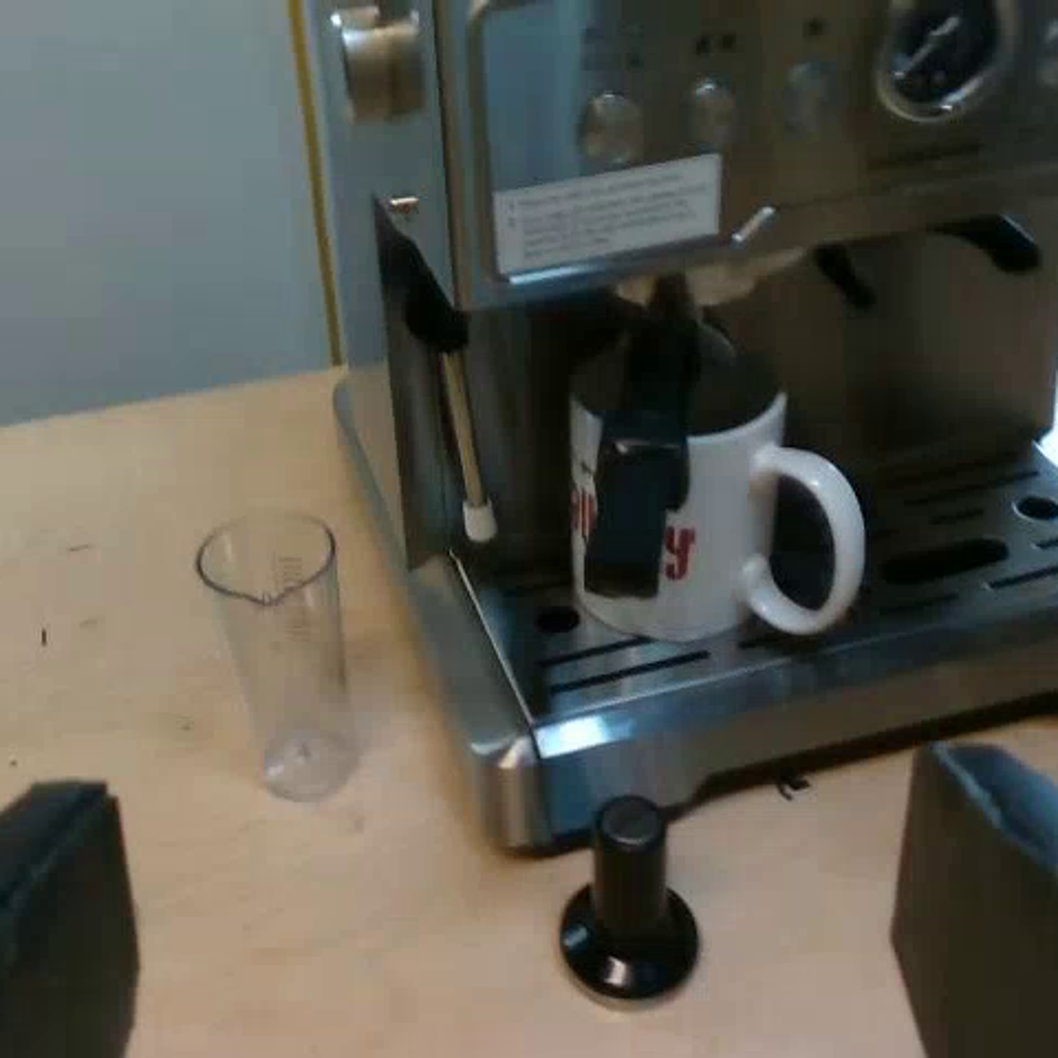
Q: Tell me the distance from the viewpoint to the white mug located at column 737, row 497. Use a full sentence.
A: The camera sees the white mug located at column 737, row 497 at a depth of 48.3 centimetres.
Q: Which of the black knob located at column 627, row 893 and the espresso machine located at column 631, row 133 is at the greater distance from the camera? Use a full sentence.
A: Seen from the camera, of the black knob located at column 627, row 893 and the espresso machine located at column 631, row 133 the further one is the black knob.
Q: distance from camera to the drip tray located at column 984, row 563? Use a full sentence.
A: From the lens, the drip tray located at column 984, row 563 is about 55.5 centimetres away.
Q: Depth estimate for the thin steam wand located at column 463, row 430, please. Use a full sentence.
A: The range from the camera to the thin steam wand located at column 463, row 430 is 51.9 centimetres.
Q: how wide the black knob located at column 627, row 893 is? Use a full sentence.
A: Side to side, the width of the black knob located at column 627, row 893 is about 3.9 centimetres.
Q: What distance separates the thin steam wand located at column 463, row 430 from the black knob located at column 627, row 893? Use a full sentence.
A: The actual distance between the thin steam wand located at column 463, row 430 and the black knob located at column 627, row 893 is close to 18.6 centimetres.
